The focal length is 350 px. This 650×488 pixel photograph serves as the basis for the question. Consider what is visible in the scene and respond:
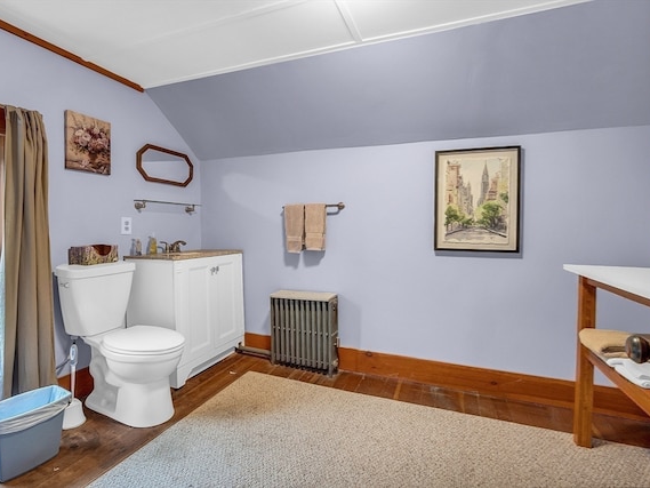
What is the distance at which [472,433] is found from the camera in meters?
1.78

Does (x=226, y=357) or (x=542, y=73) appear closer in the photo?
(x=542, y=73)

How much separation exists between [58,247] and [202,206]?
1.22 meters

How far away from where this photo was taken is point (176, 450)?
5.30 feet

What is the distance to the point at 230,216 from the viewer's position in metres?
2.95

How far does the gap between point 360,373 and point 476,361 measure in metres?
0.80

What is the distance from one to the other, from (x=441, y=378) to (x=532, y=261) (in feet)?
3.14

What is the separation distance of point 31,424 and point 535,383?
8.66 feet

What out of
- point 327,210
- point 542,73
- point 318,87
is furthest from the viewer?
point 327,210

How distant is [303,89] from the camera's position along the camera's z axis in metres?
2.24

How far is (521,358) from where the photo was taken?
7.24 ft

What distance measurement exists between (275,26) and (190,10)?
403mm

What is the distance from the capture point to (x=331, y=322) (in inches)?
97.4

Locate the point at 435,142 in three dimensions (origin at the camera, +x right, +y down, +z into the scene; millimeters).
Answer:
(732, -673, 2328)

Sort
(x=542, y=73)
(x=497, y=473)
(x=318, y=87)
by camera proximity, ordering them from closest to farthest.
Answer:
(x=497, y=473), (x=542, y=73), (x=318, y=87)

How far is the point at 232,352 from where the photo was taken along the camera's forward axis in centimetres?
282

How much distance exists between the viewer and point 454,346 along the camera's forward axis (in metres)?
2.34

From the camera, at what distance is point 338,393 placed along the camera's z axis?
7.26ft

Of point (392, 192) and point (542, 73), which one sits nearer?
point (542, 73)

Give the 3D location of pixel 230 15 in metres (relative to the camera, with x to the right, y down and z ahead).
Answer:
(-0.45, -1.08, 1.64)

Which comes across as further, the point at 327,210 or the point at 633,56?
the point at 327,210

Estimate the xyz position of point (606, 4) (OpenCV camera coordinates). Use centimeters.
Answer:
(123, -105, 156)

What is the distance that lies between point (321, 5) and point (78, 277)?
1.83 m
